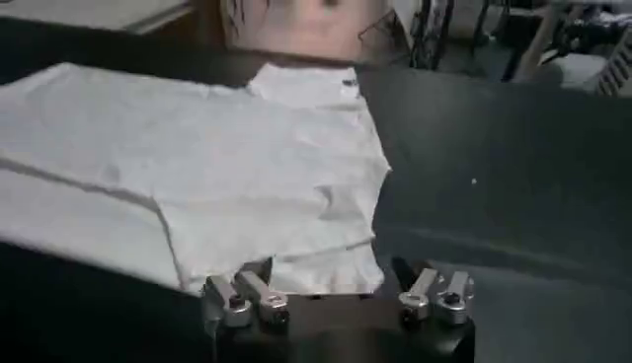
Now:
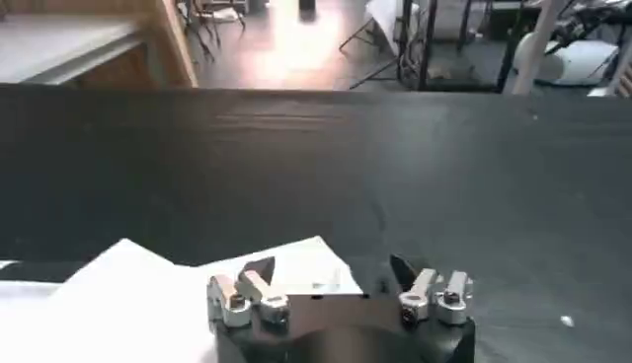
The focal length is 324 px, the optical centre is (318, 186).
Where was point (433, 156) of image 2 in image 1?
[421, 106]
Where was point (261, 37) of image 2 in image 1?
[283, 16]
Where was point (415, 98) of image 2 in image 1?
[416, 72]
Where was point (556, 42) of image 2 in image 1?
[555, 52]
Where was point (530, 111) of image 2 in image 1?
[492, 89]
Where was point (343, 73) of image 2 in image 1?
[358, 60]
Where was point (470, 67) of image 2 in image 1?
[479, 68]
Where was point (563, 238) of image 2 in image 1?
[485, 151]
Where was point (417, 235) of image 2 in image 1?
[404, 142]
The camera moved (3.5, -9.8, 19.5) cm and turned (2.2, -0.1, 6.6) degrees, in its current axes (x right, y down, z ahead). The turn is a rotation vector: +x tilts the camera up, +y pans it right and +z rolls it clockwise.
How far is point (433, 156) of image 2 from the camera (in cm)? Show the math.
In image 1: (421, 106)
Lens distortion: small
Corrected for the turn = (421, 106) rotated by (-2.2, 0.1, -6.6) degrees = (412, 108)
Disparity in y = 108 - 156 = -48 px
Pixels from centre = 108 - 186 = -78 px
Depth = (focal length * move down - pixels from centre * move ahead) / disparity = (324 * (-9.8) - (-78) * 19.5) / (-48) = (-3175.2 - (-1521)) / (-48) = -1654.2 / (-48) = 34.5 cm
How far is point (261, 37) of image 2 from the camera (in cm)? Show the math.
In image 1: (283, 16)
Lens distortion: small
Corrected for the turn = (283, 16) rotated by (-2.2, 0.1, -6.6) degrees = (266, 37)
Disparity in x = 266 - 261 = 5 px, too small to triangulate
Estimated depth ~ 376.6 cm
